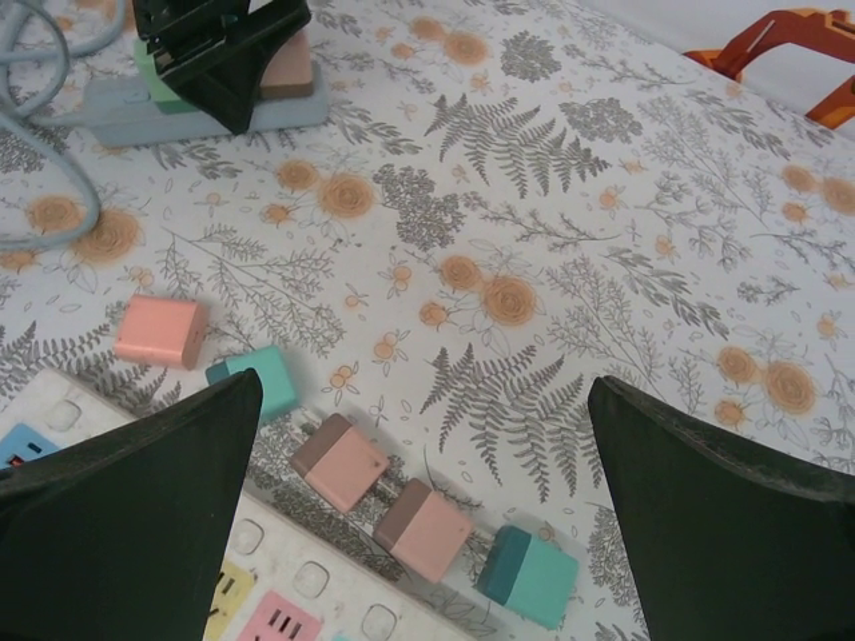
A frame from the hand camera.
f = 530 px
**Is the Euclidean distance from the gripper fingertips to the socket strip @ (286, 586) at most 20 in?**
Yes

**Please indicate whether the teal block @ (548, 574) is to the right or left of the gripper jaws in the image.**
Right

